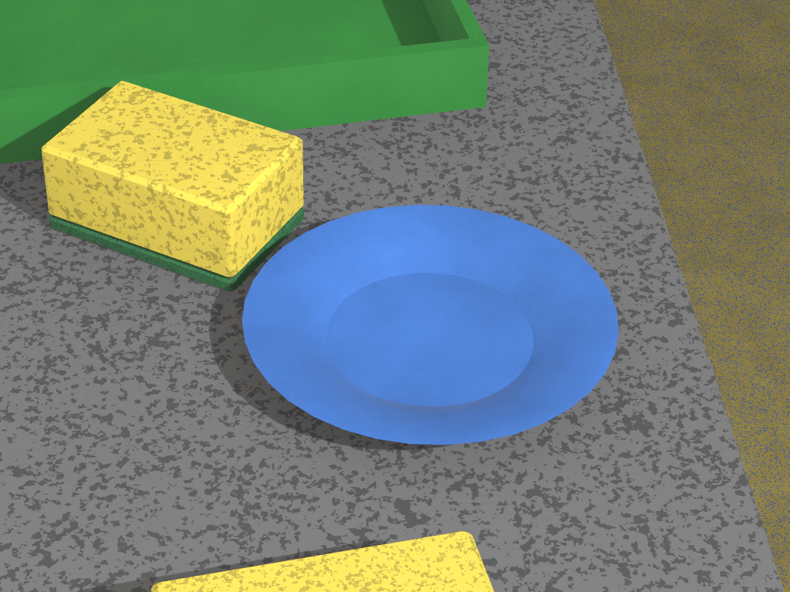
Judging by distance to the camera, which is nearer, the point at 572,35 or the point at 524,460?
the point at 524,460

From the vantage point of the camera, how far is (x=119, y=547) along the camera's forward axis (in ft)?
2.164

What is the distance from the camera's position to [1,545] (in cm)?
66.0

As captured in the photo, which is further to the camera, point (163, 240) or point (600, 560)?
point (163, 240)

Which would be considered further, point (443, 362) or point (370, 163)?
point (370, 163)

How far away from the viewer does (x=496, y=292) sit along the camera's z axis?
2.502 ft

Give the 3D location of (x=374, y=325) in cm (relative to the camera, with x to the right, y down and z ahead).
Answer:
(-0.8, 1.1, 74.6)

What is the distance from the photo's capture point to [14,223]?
0.799 meters

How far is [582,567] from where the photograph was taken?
65.6 centimetres

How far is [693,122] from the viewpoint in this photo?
2.363 meters

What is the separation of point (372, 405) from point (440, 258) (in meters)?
0.093

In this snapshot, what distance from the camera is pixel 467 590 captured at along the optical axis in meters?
0.606

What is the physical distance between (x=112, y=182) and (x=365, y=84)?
0.138 meters

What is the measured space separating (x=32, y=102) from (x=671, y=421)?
29.9cm

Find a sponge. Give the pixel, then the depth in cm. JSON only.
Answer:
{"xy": [175, 184], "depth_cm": 75.2}

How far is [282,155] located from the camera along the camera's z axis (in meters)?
0.770

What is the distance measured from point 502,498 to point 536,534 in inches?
0.80

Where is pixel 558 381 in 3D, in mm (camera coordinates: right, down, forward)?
(59, 31, 711)
